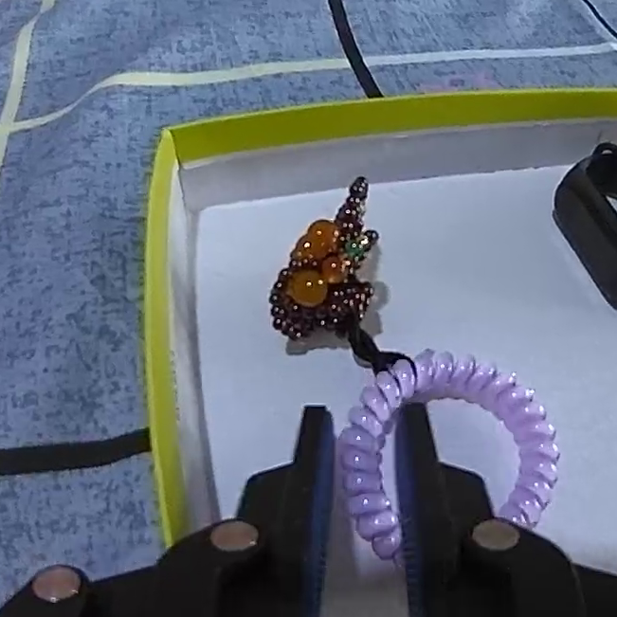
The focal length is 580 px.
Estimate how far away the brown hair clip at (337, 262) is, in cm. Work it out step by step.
Physical size ≈ 3.5 cm
Opposite edges: (299, 339), (363, 211)
Size in pixels = √((363 − 299)² + (339 − 211)²) = 143 px
Depth = focal length × physical size / size in pixels = 580 × 3.5 / 143 = 14.2 cm
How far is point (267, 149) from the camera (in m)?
0.174
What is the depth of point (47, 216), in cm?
17.5
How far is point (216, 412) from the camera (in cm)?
13.9
